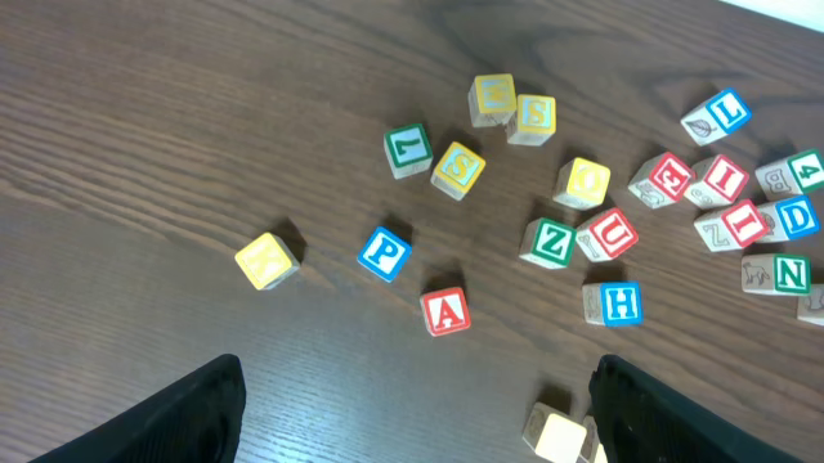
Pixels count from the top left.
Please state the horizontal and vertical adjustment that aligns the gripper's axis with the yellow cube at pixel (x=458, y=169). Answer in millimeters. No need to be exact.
It's 33 mm right and 24 mm down in the gripper's frame.
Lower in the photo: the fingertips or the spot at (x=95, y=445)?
The spot at (x=95, y=445) is lower in the photo.
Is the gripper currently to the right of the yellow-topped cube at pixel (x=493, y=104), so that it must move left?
No.
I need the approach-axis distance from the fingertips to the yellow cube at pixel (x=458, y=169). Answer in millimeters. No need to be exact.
Around 233 mm forward.
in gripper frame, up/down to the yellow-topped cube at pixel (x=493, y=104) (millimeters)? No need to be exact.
Approximately 18 mm up.
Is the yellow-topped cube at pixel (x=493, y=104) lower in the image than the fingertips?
No.
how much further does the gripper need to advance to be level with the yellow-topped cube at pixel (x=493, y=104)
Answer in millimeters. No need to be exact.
Roughly 263 mm.
